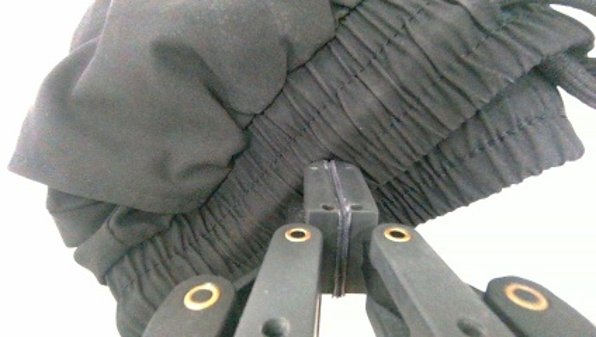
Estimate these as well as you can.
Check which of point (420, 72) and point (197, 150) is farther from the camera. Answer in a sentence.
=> Out of point (420, 72) and point (197, 150), the one further from the camera is point (197, 150).
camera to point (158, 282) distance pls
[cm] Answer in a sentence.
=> The range from the camera to point (158, 282) is 13.3cm.
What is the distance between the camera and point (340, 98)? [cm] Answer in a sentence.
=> Point (340, 98) has a depth from the camera of 11.8cm.
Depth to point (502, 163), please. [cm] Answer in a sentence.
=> Point (502, 163) lies at roughly 11.1cm from the camera.
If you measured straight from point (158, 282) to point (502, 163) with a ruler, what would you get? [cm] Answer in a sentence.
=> distance from point (158, 282) to point (502, 163) is roughly 14.8cm
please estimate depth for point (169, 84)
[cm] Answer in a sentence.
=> The distance between the camera and point (169, 84) comes out to 11.1cm.
